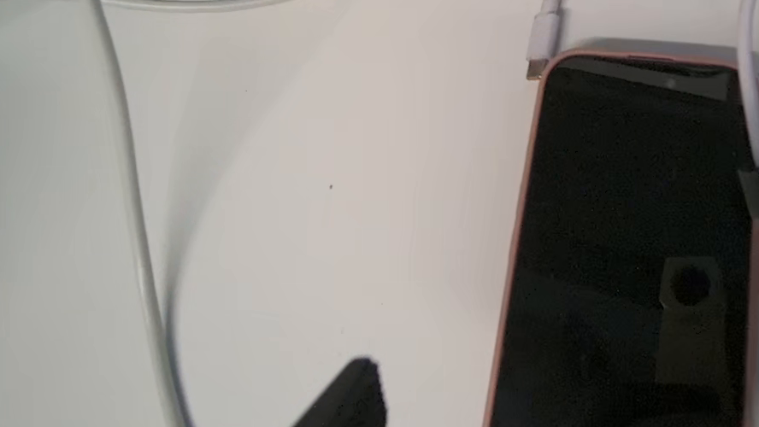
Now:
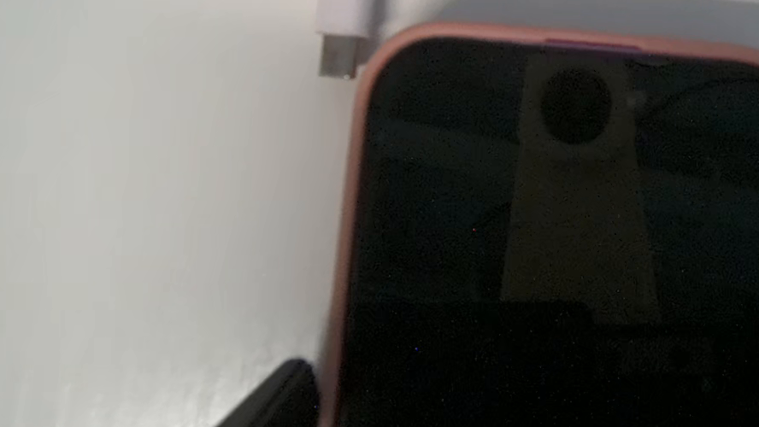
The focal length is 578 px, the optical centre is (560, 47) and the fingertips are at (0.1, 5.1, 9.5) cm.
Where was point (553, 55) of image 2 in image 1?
[631, 64]
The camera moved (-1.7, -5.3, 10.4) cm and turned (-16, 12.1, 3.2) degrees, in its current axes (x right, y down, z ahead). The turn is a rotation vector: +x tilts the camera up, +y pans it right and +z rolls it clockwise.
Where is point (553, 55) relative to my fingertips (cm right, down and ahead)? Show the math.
Same point in image 1: (631, 64)
Lens distortion: small
Corrected for the turn = (631, 64) rotated by (16, -12.1, -3.2) degrees = (504, -101)
Shift in y = -101 − 55 = -156 px
Pixels from centre = -101 − 47 = -148 px
Depth = (focal length × move down − pixels from centre × move ahead) / shift = (578 × (-5.3) − (-148) × 10.4) / (-156) = (-3063.4 − (-1539.2)) / (-156) = -1524.2 / (-156) = 9.8 cm
Right of the camera = (x − centre x) × depth / focal length = (553 − 560) × 9.8 / 578 = -0.1 cm
Down from the camera = (y − centre y) × depth / focal length = (55 − 47) × 9.8 / 578 = 0.1 cm
From the fingertips = (right, down, depth) − fingertips = (-0.1, 0.1, 9.8) − (0.1, 5.1, 9.5) = (-0.2, -5.0, 0.3) cm
Between the fingers? no
